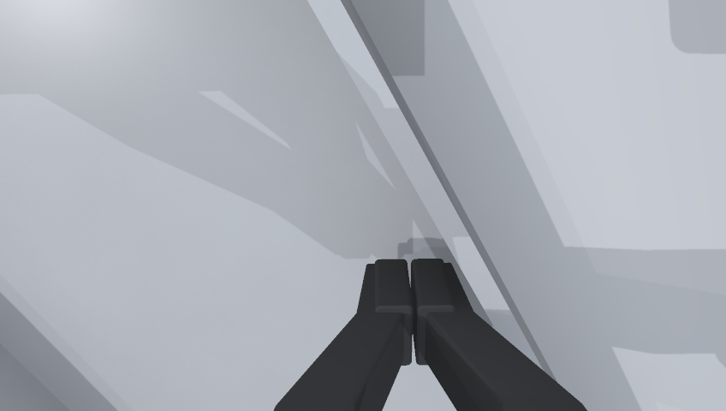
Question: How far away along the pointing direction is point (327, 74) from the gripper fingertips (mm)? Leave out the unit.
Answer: 15

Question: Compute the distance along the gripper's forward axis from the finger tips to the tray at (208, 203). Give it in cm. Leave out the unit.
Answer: 1.4

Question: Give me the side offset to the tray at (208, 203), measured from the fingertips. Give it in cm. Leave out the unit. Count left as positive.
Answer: +5.3

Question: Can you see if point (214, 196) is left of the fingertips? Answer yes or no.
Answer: Yes

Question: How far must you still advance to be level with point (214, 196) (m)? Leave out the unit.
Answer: 0.014

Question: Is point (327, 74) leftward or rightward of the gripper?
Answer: left

